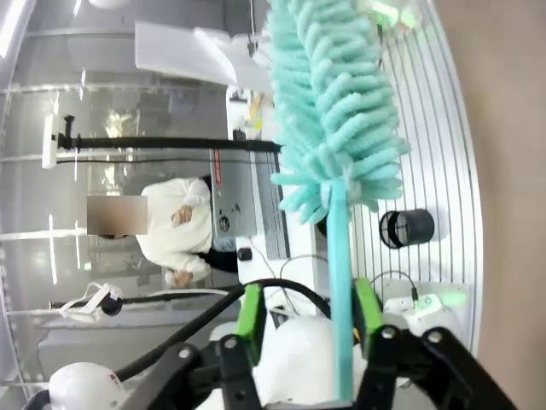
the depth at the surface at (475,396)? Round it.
6 cm
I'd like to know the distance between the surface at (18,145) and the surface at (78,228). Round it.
94 cm
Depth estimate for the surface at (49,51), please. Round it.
209 cm
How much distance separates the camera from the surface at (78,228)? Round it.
226 cm
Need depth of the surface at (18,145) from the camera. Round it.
202 cm
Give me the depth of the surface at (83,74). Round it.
228 cm
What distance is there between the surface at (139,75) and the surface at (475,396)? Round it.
309 cm
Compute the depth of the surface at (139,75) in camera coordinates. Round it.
255 cm
